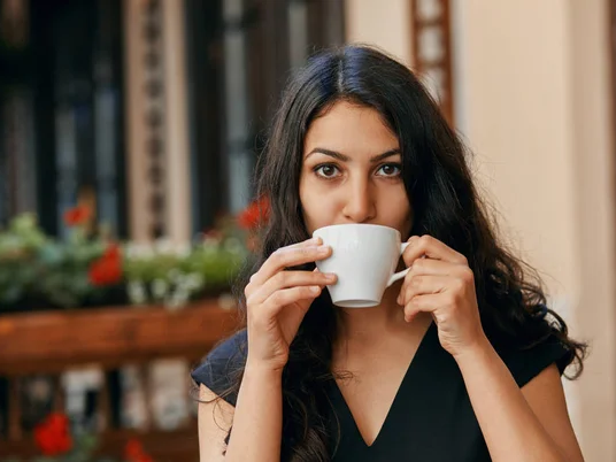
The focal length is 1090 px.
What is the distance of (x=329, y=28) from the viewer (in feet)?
16.6

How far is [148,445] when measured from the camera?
334cm

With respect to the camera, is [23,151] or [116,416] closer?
[116,416]

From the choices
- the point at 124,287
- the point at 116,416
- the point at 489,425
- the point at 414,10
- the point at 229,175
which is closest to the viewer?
the point at 489,425

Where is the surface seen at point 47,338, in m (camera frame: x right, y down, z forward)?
(-0.71, 0.29, 2.98)

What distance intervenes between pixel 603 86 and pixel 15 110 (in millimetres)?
7111

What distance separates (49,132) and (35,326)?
6.49 metres

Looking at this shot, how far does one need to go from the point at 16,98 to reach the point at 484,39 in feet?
20.4

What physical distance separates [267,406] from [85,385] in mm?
4045

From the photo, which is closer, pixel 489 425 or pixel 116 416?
pixel 489 425

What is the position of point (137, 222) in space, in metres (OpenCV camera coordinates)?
(-1.23, -0.06, 7.88)

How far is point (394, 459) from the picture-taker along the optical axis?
4.10ft

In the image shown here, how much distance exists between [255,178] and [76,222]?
2047 mm

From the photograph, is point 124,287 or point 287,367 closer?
point 287,367

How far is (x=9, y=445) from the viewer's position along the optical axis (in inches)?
125

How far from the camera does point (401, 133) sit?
1219 millimetres

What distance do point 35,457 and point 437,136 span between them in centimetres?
221

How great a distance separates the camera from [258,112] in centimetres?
622

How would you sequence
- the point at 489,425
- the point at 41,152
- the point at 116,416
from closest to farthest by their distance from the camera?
the point at 489,425, the point at 116,416, the point at 41,152

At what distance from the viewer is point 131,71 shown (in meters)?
7.90

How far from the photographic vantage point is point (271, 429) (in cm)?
121

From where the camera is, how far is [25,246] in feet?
10.3

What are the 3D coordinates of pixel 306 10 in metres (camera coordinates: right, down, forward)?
(-0.01, -1.07, 5.32)
